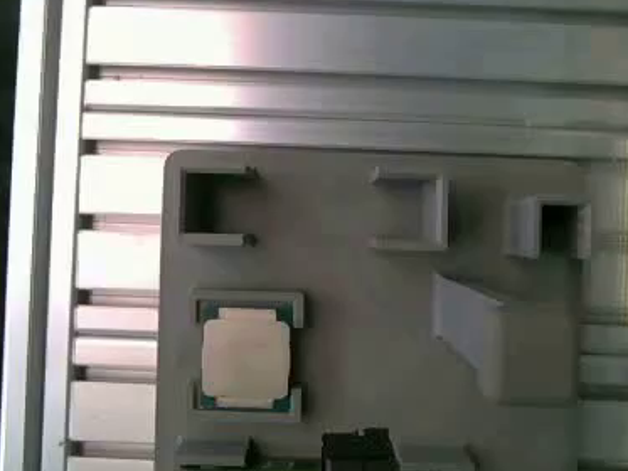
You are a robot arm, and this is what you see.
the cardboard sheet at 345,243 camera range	not in frame
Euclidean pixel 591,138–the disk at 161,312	not in view
range to the cpu at 246,354	332 mm
estimated 3D distance, pixel 169,234 to pixel 371,36	149 mm
pixel 585,278 range from camera	351 mm
fixture block in frame	Y
